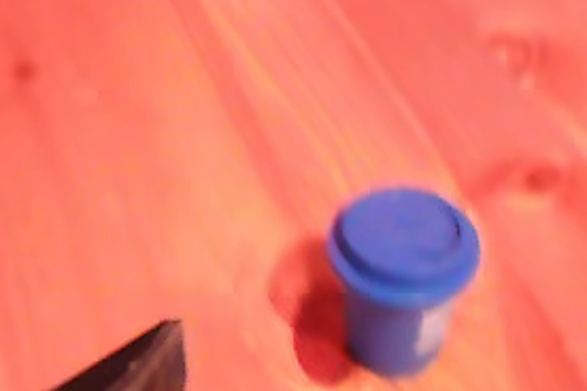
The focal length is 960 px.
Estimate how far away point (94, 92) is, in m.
0.32
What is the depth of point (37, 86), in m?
0.32
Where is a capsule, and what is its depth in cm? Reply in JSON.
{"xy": [403, 277], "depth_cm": 21.3}
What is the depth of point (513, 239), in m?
0.28
